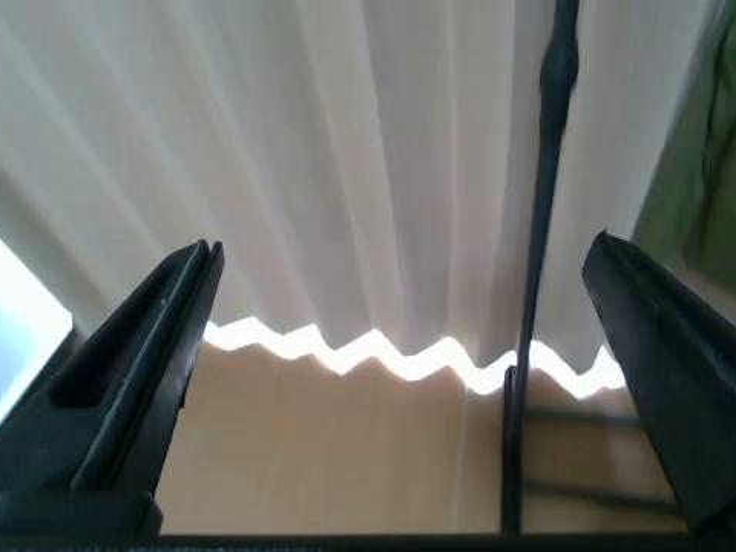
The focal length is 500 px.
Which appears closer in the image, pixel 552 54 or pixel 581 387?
pixel 552 54

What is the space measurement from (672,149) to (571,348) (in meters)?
0.550

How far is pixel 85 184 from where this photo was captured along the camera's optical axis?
3.384 feet

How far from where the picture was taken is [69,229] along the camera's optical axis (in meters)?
1.167

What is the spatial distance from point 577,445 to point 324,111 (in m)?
0.824

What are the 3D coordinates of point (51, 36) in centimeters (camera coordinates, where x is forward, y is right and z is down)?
(77.6, -49.6, -37.6)

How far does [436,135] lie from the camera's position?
2.517ft

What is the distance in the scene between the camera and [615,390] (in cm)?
109.1

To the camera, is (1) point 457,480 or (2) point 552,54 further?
(1) point 457,480

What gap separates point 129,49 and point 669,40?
0.749 meters

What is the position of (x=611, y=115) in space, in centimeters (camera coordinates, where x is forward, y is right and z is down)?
(69.0, 33.4, -22.1)

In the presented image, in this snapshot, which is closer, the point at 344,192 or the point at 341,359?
the point at 344,192

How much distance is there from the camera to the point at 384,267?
102.5 centimetres

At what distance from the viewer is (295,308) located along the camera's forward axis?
1.232 meters

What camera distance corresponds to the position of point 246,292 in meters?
1.225

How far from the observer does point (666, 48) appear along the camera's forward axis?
1.949ft

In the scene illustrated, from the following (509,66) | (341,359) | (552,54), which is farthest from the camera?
(341,359)

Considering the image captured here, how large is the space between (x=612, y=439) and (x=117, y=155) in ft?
3.715

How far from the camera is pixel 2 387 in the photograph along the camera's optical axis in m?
1.129

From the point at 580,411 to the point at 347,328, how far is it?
0.556 meters

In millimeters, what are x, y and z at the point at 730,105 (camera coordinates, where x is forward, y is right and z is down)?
(559, 405, -192)

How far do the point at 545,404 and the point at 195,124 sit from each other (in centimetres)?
90.3

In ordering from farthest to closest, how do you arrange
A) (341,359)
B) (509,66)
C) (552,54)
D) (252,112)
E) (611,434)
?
(341,359) → (611,434) → (252,112) → (509,66) → (552,54)
